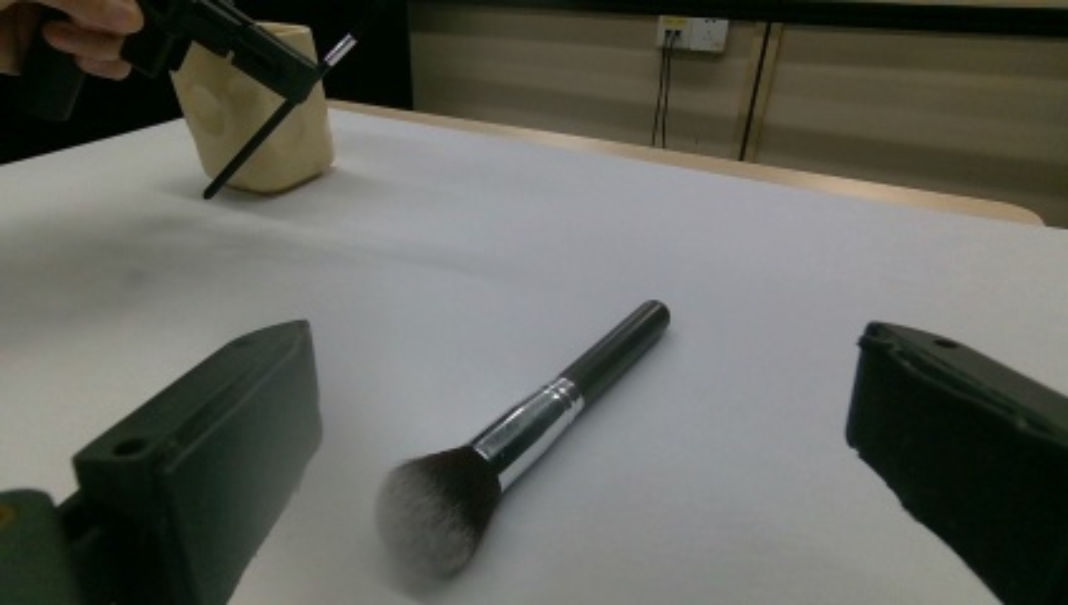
need width of the silver ferrule at (x=520, y=434)
(Unit: inches)
0.7 inches

In this picture, how far from the camera is the silver ferrule at (x=520, y=434)? (Unit: inches)
7.7 inches

